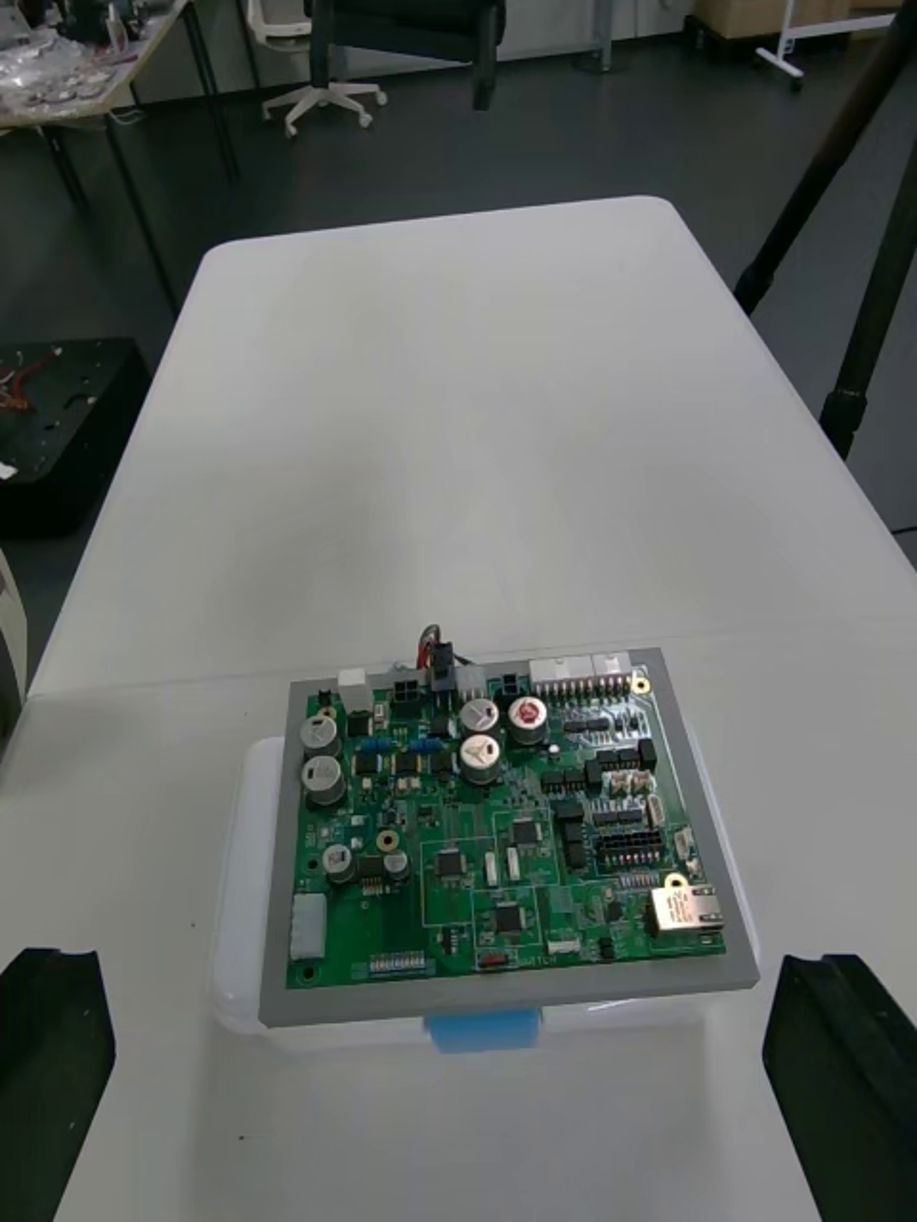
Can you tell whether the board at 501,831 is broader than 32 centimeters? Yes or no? no
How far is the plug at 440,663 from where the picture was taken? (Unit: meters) about 0.368 meters
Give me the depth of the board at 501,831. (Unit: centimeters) about 32.5 centimeters
